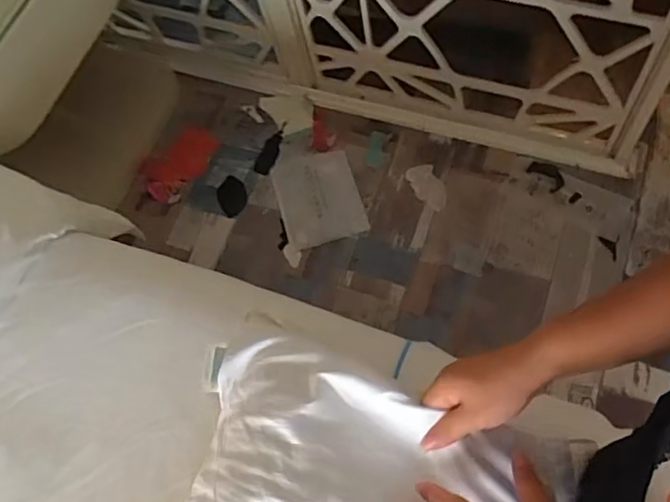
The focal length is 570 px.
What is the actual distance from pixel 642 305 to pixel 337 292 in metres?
1.003

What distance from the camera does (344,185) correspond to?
1496 mm

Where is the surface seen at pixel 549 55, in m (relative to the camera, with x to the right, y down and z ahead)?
(0.528, -0.473, 1.407)

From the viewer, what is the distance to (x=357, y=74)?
1493 millimetres

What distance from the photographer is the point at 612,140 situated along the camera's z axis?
134.2cm

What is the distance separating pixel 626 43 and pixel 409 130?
557mm

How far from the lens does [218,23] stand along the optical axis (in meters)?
1.515

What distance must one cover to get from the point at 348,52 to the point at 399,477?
1.152 m

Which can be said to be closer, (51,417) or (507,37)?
(51,417)

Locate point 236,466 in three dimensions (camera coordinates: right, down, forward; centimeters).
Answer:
(-8.9, 19.8, 52.1)

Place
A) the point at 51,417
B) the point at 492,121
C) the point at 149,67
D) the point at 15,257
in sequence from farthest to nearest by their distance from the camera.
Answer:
1. the point at 149,67
2. the point at 492,121
3. the point at 15,257
4. the point at 51,417

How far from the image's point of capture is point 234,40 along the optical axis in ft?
5.076

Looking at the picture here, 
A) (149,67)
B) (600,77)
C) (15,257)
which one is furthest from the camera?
(149,67)

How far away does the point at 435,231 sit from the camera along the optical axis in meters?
1.413

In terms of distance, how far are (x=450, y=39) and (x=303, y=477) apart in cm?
110.8

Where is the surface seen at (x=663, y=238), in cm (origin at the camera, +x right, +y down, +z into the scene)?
(76.6, -2.9, 127.5)

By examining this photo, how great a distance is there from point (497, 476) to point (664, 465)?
0.160 metres

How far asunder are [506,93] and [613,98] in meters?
0.249

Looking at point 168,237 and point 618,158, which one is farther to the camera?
point 168,237

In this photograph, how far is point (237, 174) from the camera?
1.548m

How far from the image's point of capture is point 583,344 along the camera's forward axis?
1.414 feet

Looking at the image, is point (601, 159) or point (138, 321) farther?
point (601, 159)

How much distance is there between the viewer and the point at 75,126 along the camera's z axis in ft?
5.591
